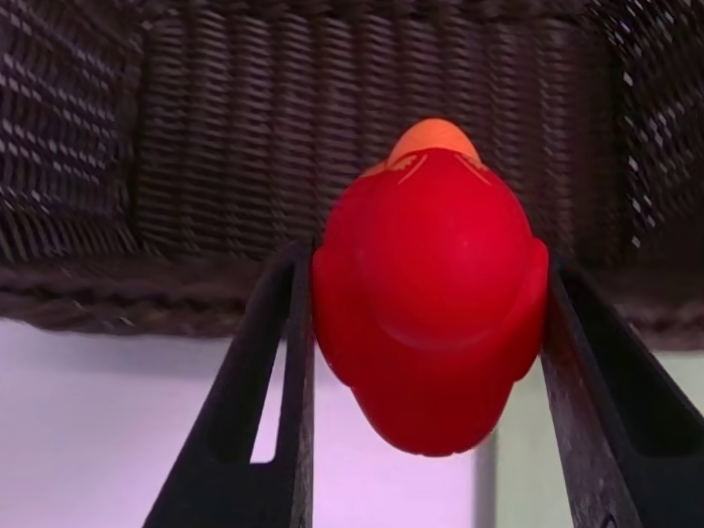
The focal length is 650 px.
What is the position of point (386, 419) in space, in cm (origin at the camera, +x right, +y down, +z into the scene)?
(0.7, 3.1, 13.0)

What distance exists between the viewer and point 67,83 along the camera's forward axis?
0.278m

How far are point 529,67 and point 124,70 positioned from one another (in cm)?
19.5

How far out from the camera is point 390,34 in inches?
12.81

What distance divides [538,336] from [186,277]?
0.435ft

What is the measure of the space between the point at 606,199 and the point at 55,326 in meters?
0.235

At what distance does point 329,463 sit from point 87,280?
0.136 m

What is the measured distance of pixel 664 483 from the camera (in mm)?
79

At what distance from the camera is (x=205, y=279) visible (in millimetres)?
215

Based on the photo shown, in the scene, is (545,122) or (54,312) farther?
(545,122)

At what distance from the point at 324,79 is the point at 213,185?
0.076m

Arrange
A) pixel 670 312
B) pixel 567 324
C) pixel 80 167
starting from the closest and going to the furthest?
pixel 567 324 → pixel 670 312 → pixel 80 167

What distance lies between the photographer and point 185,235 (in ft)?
0.997

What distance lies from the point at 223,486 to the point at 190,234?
0.232m

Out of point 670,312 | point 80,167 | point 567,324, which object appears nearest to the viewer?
point 567,324

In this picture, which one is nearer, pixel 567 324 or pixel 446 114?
pixel 567 324

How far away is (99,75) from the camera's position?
29.9cm

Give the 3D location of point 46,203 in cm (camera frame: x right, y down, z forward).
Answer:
(-11.9, -2.4, 25.8)

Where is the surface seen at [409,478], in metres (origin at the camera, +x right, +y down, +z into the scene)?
(0.026, 0.095, 0.283)

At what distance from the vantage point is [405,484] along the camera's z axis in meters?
0.282

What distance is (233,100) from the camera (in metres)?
0.321

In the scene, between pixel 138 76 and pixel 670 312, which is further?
pixel 138 76

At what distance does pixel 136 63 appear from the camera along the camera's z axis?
0.322 meters
